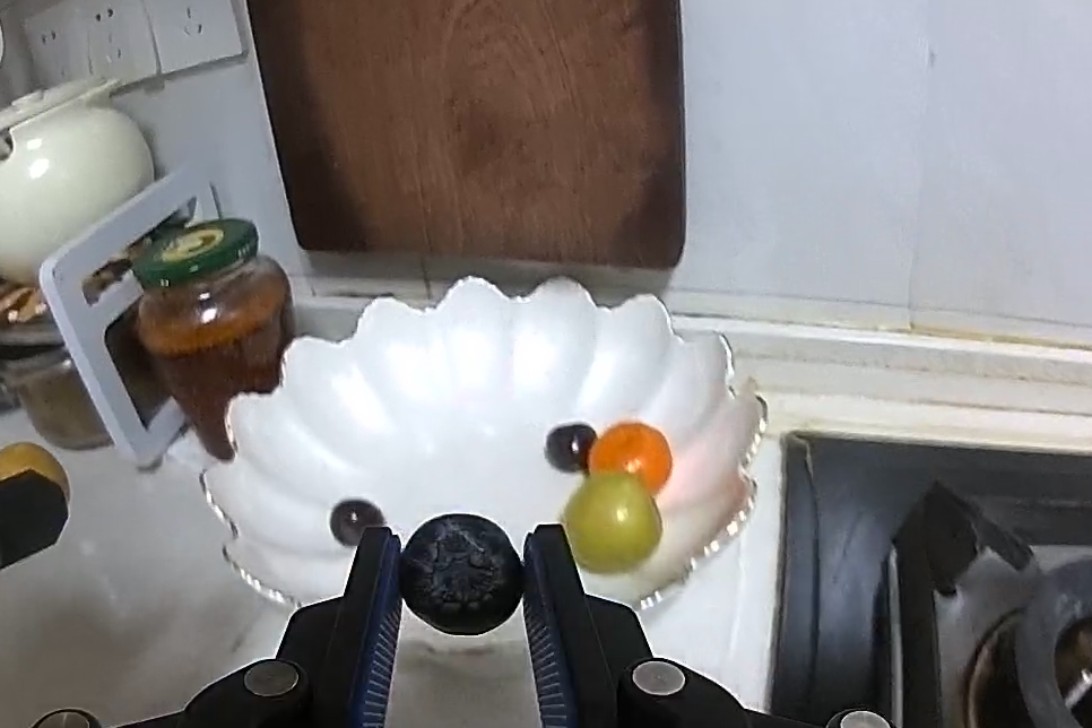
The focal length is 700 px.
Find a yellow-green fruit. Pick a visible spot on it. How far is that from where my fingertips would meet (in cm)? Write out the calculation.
Where the fingertips would meet: at (466, 550), depth ≈ 12.9 cm
Yellow-green fruit: at (611, 521), depth ≈ 30.2 cm
Ahead = object depth − fingertip depth = 30.2 − 12.9 = 17.3 cm
Right of the fingertips ≈ 6.6 cm
Down from the fingertips ≈ 3.7 cm
Distance = √(ahead² + right² + down²) = √(17.3² + 6.6² + 3.7²) = 18.9 cm
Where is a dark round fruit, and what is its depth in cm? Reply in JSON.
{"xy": [460, 568], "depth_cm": 11.6}
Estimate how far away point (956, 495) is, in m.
0.244
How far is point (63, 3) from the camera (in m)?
0.467
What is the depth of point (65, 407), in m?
0.461
